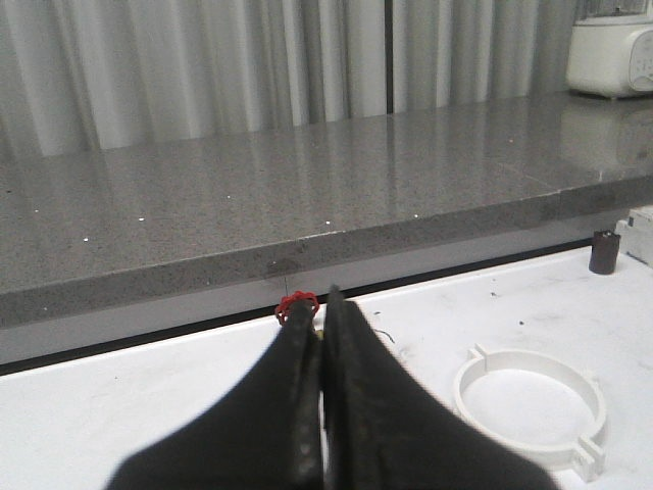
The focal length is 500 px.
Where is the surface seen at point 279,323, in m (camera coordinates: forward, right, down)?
(0.575, -0.056, 0.116)

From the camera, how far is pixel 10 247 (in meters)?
0.624

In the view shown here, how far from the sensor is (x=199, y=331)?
597 mm

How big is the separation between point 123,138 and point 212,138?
184 mm

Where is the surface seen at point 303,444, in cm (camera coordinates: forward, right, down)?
(6.7, -0.3, 3.0)

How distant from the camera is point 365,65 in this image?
3.782 feet

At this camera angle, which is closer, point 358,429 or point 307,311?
point 358,429

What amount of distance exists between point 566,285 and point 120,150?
0.881 m

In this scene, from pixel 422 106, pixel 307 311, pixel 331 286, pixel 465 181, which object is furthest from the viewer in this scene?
pixel 422 106

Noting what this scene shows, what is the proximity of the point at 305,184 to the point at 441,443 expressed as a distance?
70.9 centimetres

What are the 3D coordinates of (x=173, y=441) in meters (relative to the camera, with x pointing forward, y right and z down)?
(0.062, -0.019, 0.027)

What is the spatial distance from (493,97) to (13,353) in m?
1.189

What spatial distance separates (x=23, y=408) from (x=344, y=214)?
40.0 centimetres

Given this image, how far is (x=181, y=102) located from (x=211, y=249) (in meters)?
0.601

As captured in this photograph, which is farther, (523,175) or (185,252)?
(523,175)

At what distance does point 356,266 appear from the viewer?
2.061 ft

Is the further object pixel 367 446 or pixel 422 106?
pixel 422 106

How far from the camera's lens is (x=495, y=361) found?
1.611ft

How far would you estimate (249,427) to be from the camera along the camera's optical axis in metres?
0.067

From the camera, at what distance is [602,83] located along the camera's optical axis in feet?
3.805

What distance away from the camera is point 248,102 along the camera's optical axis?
1103 millimetres

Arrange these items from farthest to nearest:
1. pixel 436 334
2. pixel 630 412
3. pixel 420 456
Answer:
pixel 436 334, pixel 630 412, pixel 420 456

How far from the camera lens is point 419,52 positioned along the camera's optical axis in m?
1.197
